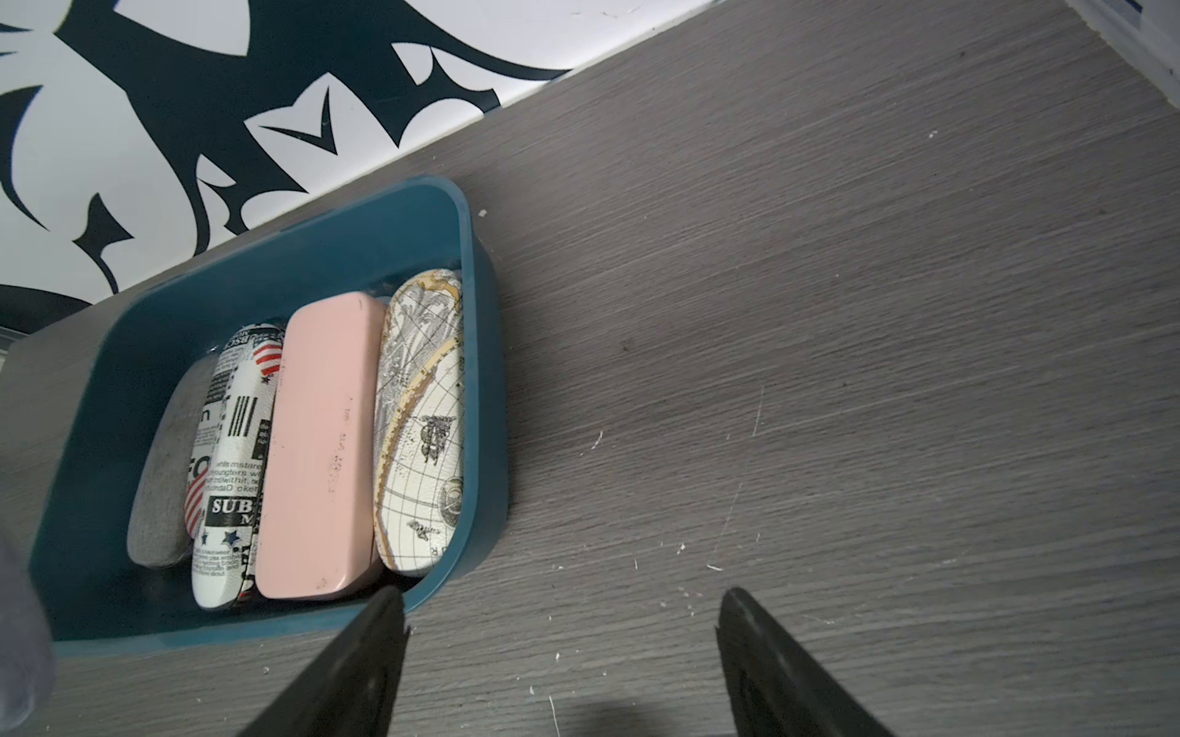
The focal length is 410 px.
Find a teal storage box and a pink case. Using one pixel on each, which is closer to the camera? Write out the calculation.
Teal storage box: at (117, 607), depth ~ 29.6 cm
Pink case: at (317, 554), depth ~ 21.5 cm
Compare the depths: 21.5 < 29.6
Closer: pink case
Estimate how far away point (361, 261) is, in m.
0.33
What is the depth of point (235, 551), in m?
0.23
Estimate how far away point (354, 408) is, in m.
0.23
